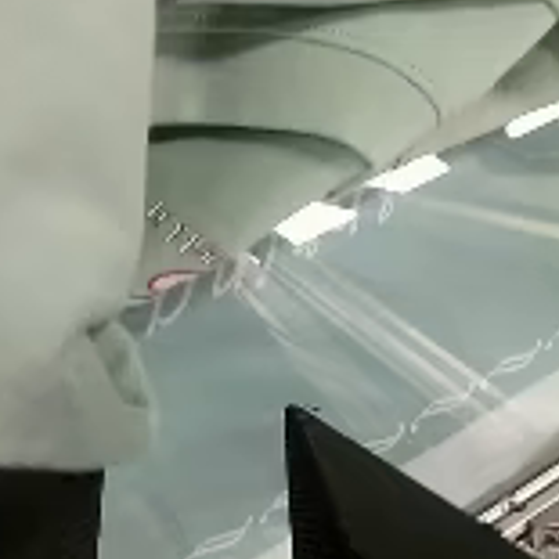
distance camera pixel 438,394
about 343 millimeters

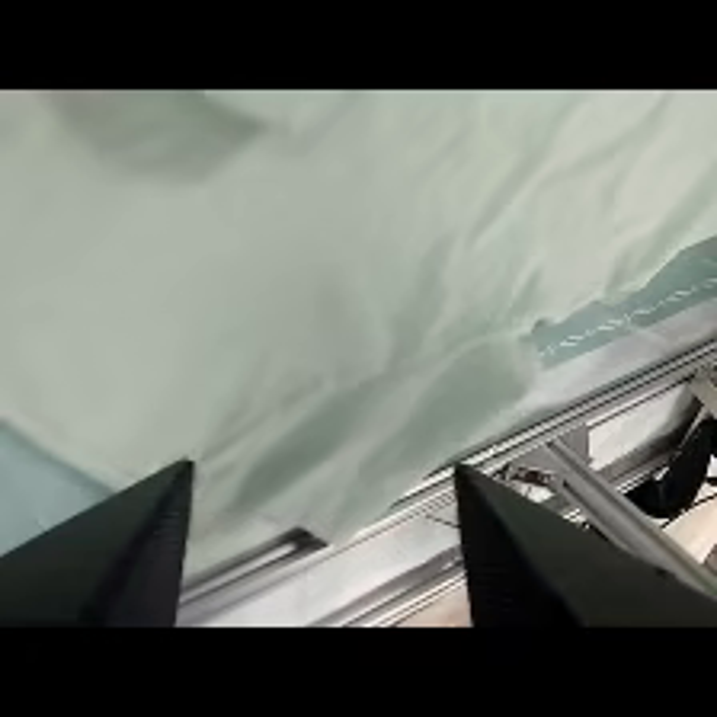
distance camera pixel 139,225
about 262 millimeters

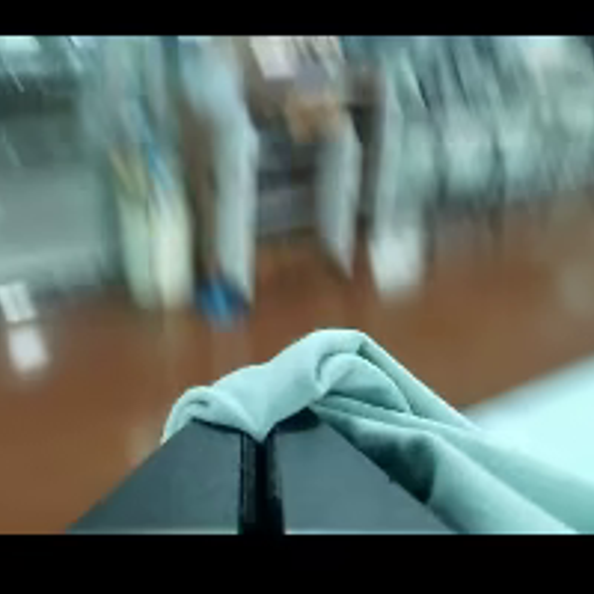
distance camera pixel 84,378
about 1163 millimeters

